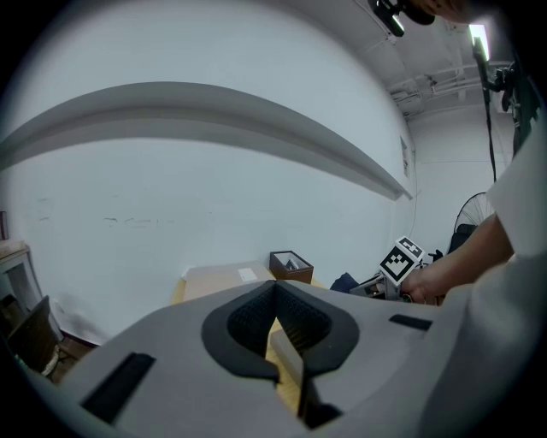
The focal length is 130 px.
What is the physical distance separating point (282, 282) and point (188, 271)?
1.640 ft

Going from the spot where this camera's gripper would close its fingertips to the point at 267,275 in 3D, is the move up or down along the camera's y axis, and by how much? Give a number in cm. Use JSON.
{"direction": "down", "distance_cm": 16.5}

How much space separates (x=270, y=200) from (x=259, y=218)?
0.100 m

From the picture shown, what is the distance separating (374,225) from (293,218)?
102.2 centimetres

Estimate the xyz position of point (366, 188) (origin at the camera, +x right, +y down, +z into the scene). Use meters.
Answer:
(0.797, -0.270, 0.954)

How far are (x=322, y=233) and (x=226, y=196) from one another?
0.600 meters

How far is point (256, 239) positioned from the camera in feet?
1.976

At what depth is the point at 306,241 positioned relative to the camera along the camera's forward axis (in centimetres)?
73.2

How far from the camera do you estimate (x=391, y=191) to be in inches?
49.59

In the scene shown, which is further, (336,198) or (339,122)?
(336,198)

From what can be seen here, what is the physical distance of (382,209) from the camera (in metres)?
1.160

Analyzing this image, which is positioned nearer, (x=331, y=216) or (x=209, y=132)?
(x=209, y=132)

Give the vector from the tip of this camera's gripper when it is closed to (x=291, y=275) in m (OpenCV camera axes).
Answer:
(0.060, 0.163, 0.362)

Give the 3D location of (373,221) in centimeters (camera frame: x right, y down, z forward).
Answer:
(97.3, 1.2, 107.8)

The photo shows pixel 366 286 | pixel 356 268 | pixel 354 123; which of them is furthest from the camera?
pixel 356 268

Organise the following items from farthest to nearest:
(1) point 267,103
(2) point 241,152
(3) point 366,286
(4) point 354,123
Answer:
(4) point 354,123 > (2) point 241,152 > (1) point 267,103 > (3) point 366,286

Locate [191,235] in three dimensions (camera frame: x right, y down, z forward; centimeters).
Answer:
(-33.5, 6.5, 47.7)

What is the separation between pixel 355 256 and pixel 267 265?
2.818 feet

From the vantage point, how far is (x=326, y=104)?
48.6cm

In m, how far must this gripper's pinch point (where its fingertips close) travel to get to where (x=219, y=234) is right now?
0.480

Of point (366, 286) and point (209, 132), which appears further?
point (209, 132)

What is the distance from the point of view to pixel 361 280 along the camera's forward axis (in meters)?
1.168

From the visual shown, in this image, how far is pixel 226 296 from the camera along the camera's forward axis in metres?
0.080

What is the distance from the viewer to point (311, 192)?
69.9cm

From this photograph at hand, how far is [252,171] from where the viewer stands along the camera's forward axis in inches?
21.54

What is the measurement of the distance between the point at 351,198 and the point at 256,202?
0.726 metres

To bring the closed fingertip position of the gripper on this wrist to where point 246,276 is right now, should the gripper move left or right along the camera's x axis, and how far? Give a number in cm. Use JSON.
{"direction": "left", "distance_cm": 11.0}
